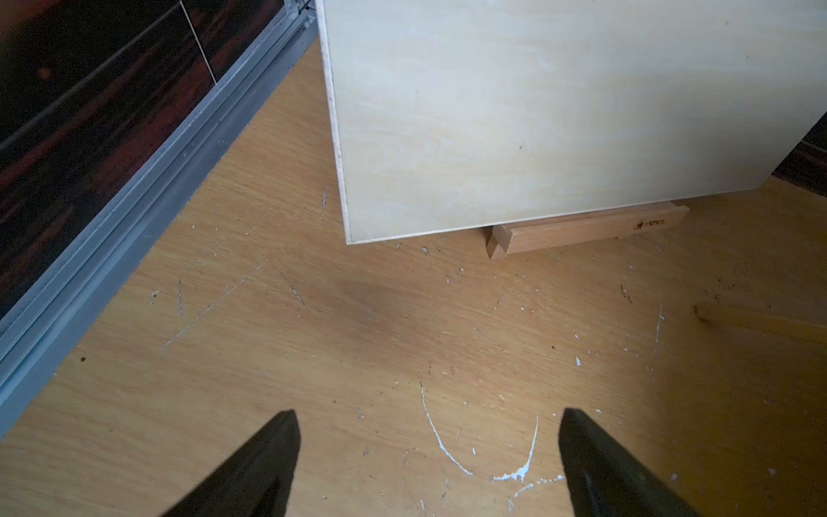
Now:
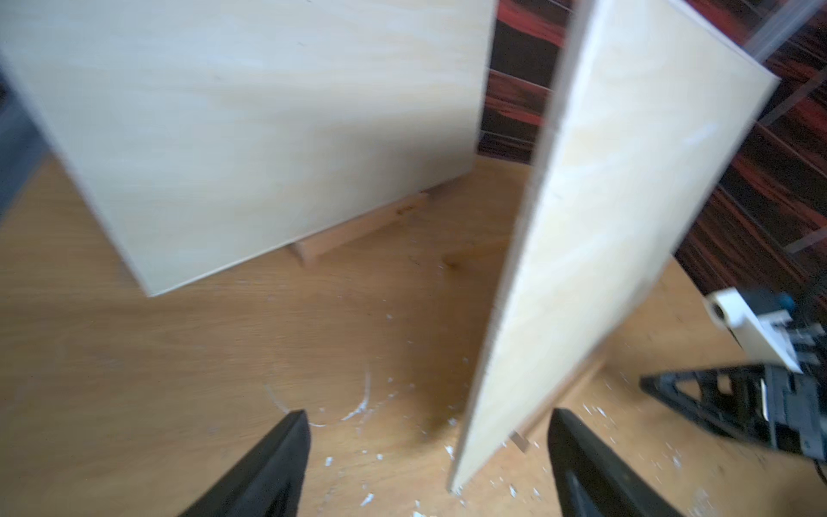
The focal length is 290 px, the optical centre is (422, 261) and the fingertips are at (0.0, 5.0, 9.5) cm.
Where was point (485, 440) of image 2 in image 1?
out of view
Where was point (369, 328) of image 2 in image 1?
[550, 367]
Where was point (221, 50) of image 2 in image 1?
out of view
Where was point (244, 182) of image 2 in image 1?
[487, 134]
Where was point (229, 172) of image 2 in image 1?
[477, 116]
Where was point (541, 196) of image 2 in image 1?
out of view
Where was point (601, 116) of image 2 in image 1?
out of view
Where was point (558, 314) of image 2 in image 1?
out of view
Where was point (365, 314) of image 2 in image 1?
[549, 346]
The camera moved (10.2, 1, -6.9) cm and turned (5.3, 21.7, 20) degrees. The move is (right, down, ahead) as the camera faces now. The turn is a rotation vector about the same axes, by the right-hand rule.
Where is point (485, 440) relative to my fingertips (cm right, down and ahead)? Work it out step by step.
Same point in image 1: out of view, so can't triangulate
Estimated depth ≈ 21.8 cm
Right of the camera ≈ 4.7 cm
Down from the camera ≈ 12.6 cm
From the fingertips = (right, down, depth) − fingertips = (4.7, 12.6, 21.8) − (0.0, 5.0, 9.5) = (4.7, 7.6, 12.3) cm
Would the fingertips close on that exact spot? no
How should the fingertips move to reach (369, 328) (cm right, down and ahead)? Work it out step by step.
Same point in image 1: (550, 367)
Lens distortion: small
With the camera's turn undone = (550, 367) rotated by (-5.3, -21.7, -20) degrees = (467, 356)
Parallax in x = 467 − 369 = 98 px
Pixels from centre = 467 − 422 = 45 px
Depth = (focal length × move right − pixels from centre × move ahead) ÷ parallax = (290 × 10.2 − 45 × (-6.9)) ÷ 98 = (2958 − (-310.5)) ÷ 98 = 3268.5 ÷ 98 = 33.4 cm
Right of the camera ≈ -6.2 cm
Down from the camera ≈ 7.2 cm
From the fingertips = (right, down, depth) − fingertips = (-6.2, 7.2, 33.4) − (0.0, 5.0, 9.5) = (-6.2, 2.2, 23.9) cm
Would the fingertips close on that exact spot? no
